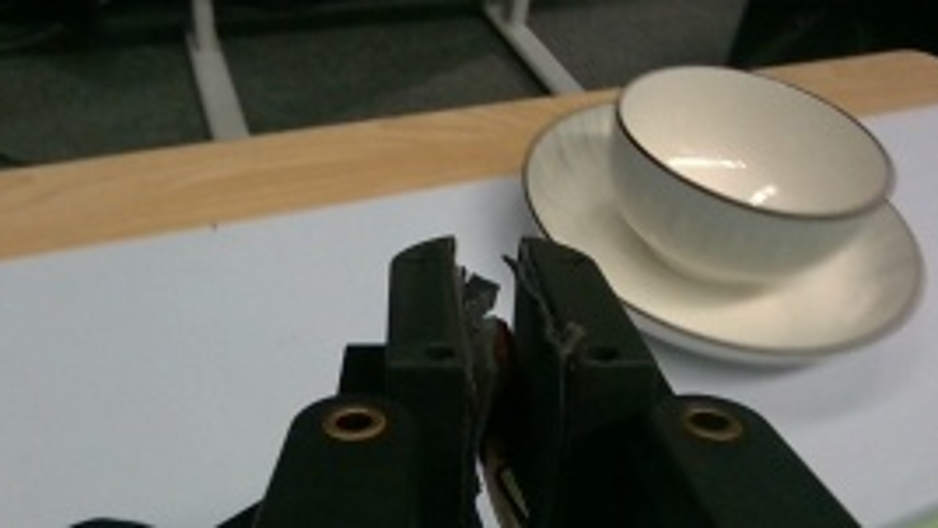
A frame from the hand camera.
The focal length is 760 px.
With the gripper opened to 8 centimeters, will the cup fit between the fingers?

no

